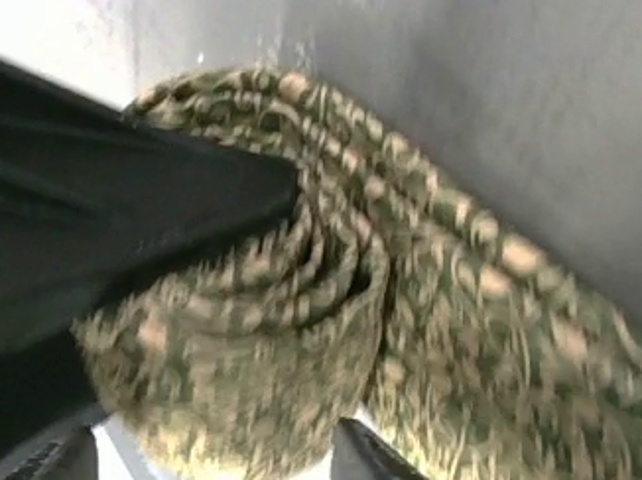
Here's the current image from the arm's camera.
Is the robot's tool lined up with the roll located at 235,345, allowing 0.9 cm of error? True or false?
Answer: false
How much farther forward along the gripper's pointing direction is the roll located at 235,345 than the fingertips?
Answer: About 0.6 cm.
